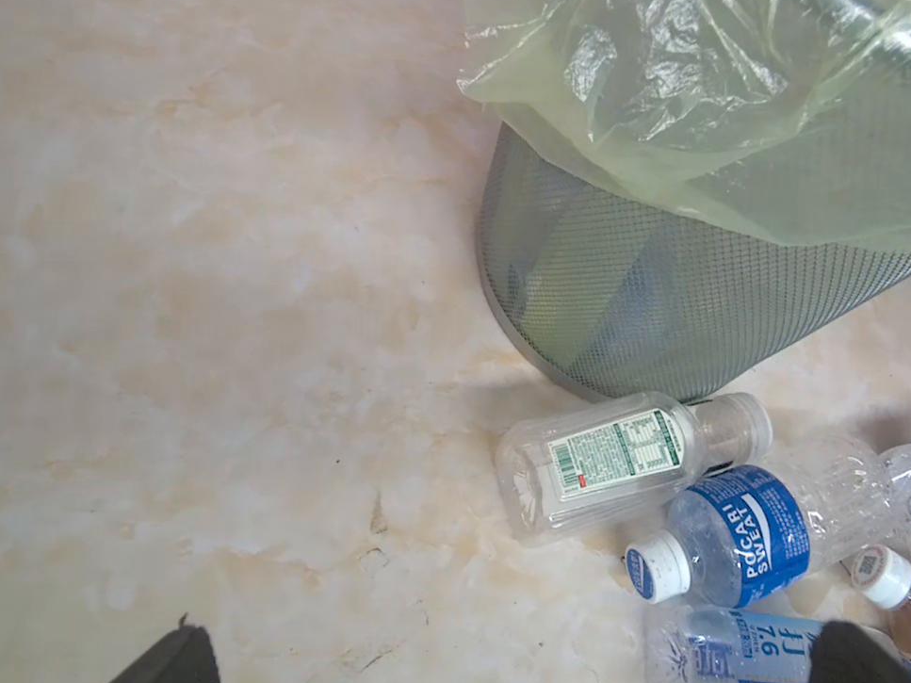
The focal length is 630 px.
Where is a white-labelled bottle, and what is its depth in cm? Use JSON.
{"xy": [600, 463], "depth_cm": 32.4}
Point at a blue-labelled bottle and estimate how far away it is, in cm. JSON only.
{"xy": [725, 659], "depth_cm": 30.1}
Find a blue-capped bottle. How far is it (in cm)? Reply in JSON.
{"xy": [763, 523], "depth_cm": 32.8}
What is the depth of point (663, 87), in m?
0.170
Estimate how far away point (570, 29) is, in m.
0.174
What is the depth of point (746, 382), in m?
0.447
